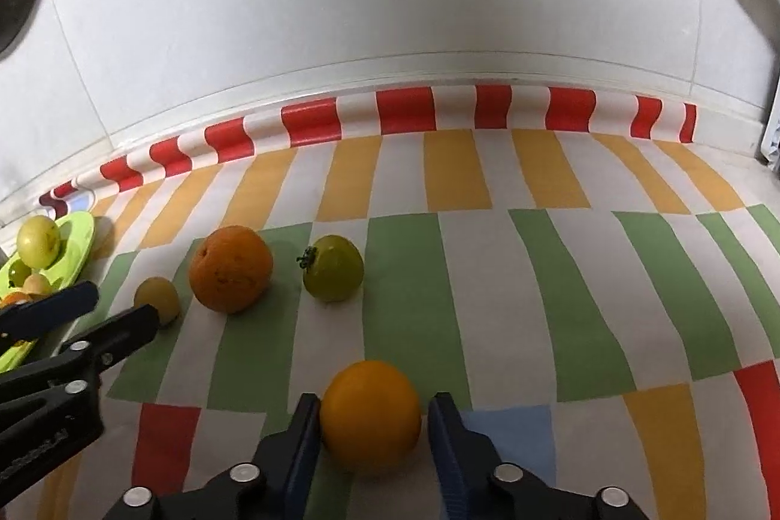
(1) Would getting the orange at pixel (x=371, y=414) to the lime green plate at pixel (x=75, y=225) involve moving it closer to the camera or farther from the camera?
Solution: farther
(2) The lime green plate at pixel (x=75, y=225) remains still. In the picture, must the orange at pixel (x=371, y=414) travel down or up to get to it?
Solution: up
(3) For the orange at pixel (x=371, y=414), the stationary target, which direction must the lime green plate at pixel (x=75, y=225) be moved horizontally in the image?
Solution: right
(4) I need to know whether the orange at pixel (x=371, y=414) is too wide for fingers that open to 0.01 meters. Is it? Write 1 for yes and 0 for no.
Solution: 1
